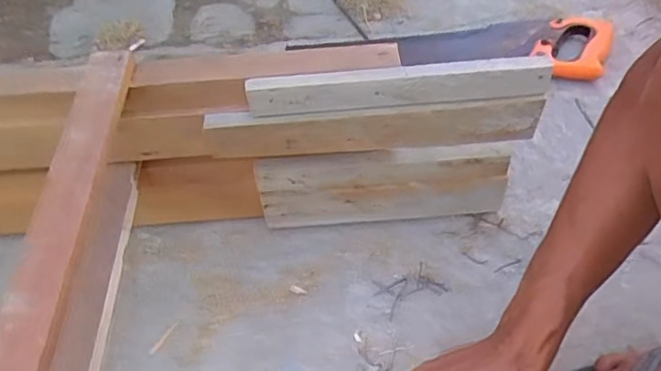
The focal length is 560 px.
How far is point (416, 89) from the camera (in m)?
0.54
